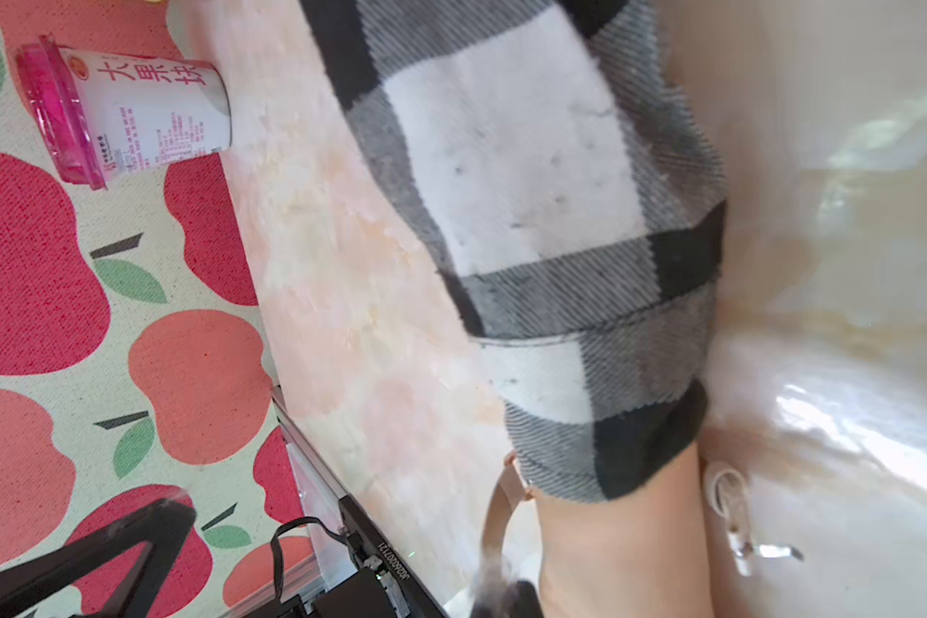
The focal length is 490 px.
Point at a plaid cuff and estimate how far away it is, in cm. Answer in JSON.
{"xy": [542, 160], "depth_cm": 8.3}
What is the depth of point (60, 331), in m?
0.482
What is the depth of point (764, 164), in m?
0.100
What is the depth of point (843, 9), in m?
0.083
